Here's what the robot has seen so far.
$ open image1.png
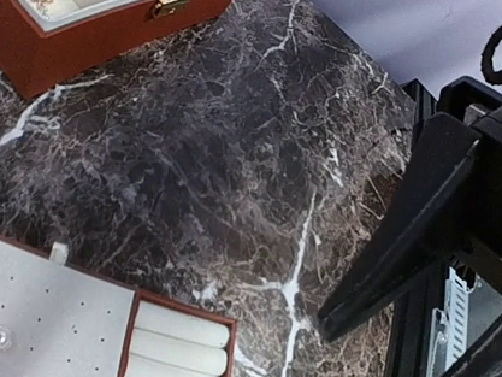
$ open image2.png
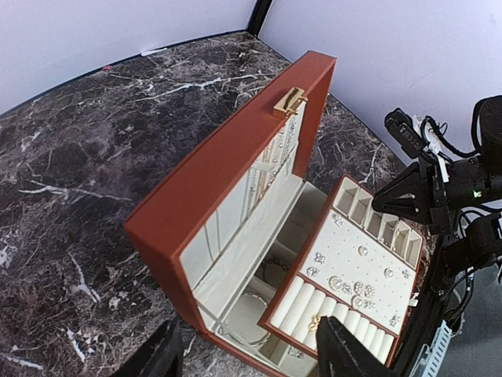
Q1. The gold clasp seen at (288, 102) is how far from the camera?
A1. The camera is 15.5cm from the gold clasp seen at (288, 102).

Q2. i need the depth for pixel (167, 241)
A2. Close to 9.8cm.

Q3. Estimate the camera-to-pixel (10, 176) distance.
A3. That's 28.4cm.

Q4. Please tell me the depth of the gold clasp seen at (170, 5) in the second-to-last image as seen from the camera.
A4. Roughly 28.3cm.

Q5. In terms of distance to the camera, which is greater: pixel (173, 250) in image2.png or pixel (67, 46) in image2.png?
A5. pixel (67, 46) in image2.png

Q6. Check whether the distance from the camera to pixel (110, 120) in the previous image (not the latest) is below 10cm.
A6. no

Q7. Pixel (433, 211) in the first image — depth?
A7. Roughly 11.4cm.

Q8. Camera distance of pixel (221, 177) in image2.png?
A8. It's about 11.9cm away.

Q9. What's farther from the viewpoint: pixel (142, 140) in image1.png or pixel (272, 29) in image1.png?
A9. Pixel (272, 29) in image1.png sits farther back.

